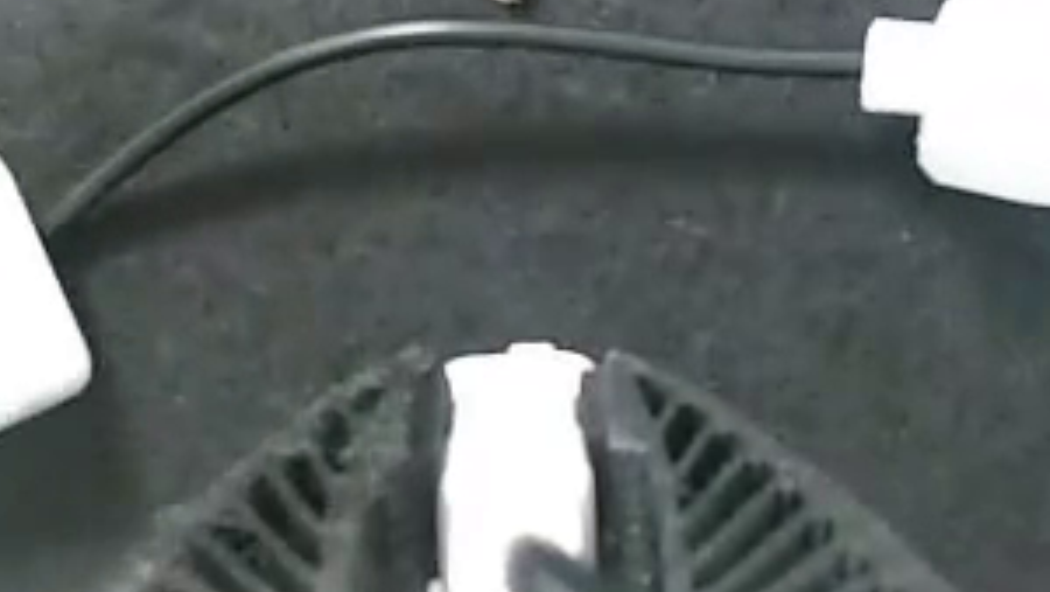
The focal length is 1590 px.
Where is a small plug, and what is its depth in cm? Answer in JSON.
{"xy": [502, 513], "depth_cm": 12.1}
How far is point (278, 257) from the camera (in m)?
0.191
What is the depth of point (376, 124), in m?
0.193
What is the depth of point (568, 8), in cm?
19.5
